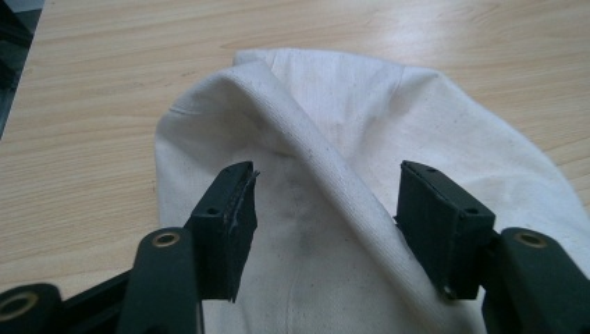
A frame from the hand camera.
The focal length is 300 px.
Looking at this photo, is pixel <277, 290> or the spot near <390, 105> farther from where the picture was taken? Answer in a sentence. Comparing the spot near <390, 105> and pixel <277, 290>, the more distant object is the spot near <390, 105>.
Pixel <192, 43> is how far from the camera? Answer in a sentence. The estimated depth of pixel <192, 43> from the camera is 25.0 cm.
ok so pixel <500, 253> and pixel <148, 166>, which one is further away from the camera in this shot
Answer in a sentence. Comparing pixel <148, 166> and pixel <500, 253>, the more distant object is pixel <148, 166>.
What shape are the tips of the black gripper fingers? Blocky, with angled edges
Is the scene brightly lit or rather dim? It is rather dim overall, with a soft patch of light reflecting off the table near the top.
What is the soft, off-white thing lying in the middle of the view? It is a piece of off-white fabric, possibly a cloth bag or garment.
